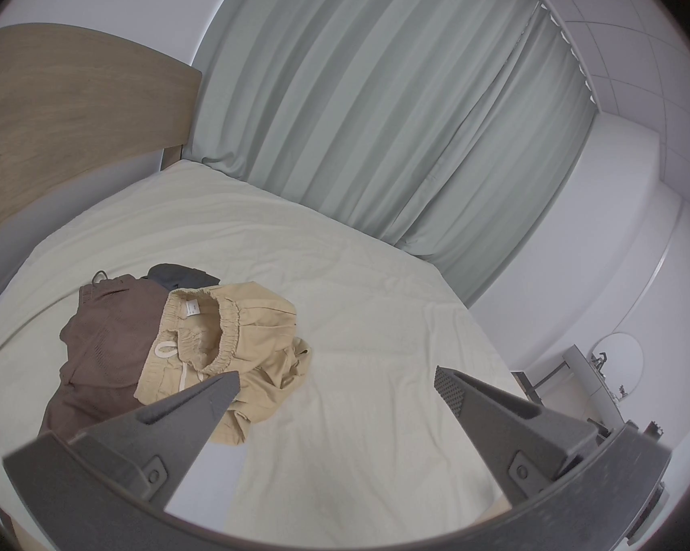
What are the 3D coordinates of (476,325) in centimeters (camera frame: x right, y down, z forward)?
(84.1, 32.4, 119.6)

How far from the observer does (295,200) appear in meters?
1.220

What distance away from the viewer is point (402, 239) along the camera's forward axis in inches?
60.99

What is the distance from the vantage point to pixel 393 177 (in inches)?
48.43

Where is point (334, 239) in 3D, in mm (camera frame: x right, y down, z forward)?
(-54, -180, 1037)

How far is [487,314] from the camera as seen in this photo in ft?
6.293

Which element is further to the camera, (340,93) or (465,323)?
(465,323)

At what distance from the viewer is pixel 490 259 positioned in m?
1.756

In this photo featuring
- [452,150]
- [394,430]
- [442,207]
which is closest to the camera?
[394,430]

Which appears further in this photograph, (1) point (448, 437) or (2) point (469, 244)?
(2) point (469, 244)

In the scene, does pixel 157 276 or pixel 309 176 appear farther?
pixel 309 176

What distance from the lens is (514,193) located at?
136.8 cm

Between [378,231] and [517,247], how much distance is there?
1.509 m

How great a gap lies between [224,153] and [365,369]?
1.195 metres

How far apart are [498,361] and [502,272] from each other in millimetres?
1268

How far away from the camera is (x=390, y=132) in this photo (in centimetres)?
103.6

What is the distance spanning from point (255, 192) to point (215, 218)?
1.470 ft

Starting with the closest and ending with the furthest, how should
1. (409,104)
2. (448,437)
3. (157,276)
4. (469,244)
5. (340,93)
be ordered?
(157,276) < (448,437) < (340,93) < (409,104) < (469,244)

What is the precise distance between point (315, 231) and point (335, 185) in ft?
1.257

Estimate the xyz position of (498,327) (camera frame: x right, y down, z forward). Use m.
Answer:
(1.547, 0.527, 1.805)

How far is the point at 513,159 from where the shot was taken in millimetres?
1185

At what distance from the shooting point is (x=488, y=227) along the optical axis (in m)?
1.541

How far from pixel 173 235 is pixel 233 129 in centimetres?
75.5
